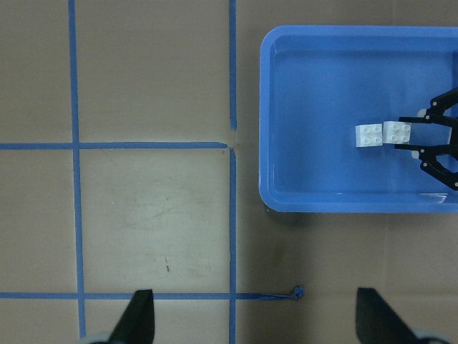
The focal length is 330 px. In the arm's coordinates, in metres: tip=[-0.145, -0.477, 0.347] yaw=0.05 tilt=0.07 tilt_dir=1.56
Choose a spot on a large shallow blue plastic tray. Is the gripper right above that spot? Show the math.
Large shallow blue plastic tray: pixel (331, 79)
Spot straight below the gripper: (240, 200)
Error right in the picture: about 0.140 m
Error up in the picture: about 0.179 m
Picture right, in the arm's axes = (cos(yaw), sin(yaw)) = (cos(0.05), sin(0.05)) = (0.999, 0.050)
Picture up, in the arm's axes = (-sin(yaw), cos(yaw)) = (-0.050, 0.999)
Move = error right * picture right + error up * picture up = 0.140 * (0.999, 0.050) + 0.179 * (-0.050, 0.999) = (0.131, 0.186) m
Goal = tip + move = (-0.145, -0.477) + (0.131, 0.186) = (-0.014, -0.291) m
Distance to move = sqrt(0.131^2 + 0.186^2) = 0.228 m
Lined up (within 0.02 m)? 0.228 >= 0.02, so no
